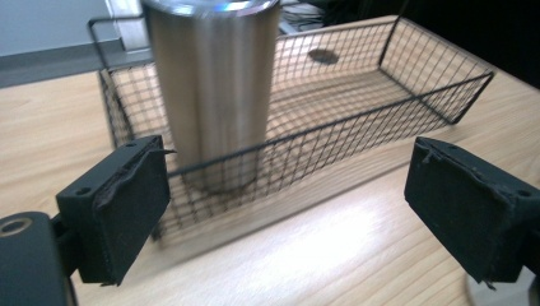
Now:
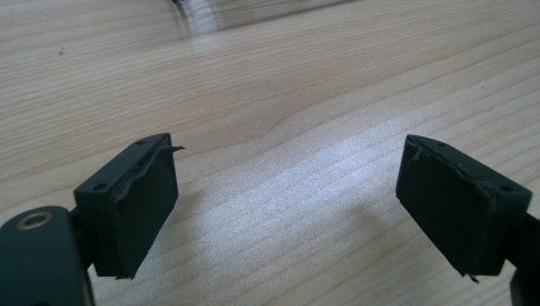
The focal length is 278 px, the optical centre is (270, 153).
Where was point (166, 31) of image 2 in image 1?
[148, 263]
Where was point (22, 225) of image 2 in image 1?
on the gripper
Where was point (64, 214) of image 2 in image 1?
on the gripper
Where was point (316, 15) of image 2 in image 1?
[258, 237]
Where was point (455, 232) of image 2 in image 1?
on the gripper
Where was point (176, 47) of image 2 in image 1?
[155, 280]
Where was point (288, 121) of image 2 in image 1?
out of view
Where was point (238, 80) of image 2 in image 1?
out of view
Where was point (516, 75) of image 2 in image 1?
[398, 285]
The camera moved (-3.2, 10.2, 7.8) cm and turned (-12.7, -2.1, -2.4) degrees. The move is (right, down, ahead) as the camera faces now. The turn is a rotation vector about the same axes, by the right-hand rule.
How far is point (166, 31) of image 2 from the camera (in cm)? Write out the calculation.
Same point in image 1: (148, 263)
Lens distortion: small
With the camera's turn undone = (148, 263) rotated by (12.7, 2.1, 2.4) degrees = (164, 191)
Shift in y = 191 - 31 = 160 px
Pixels from centre = 191 - 153 = 38 px
Depth = (focal length × move down - pixels from centre × move ahead) / shift = (278 × 10.2 - 38 × 7.8) / 160 = (2835.6 - 296.4) / 160 = 2539.2 / 160 = 15.9 cm
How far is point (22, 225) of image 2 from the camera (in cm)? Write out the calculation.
Same point in image 1: it moves with the camera, so can't triangulate
Depth by eye ≈ 5.8 cm
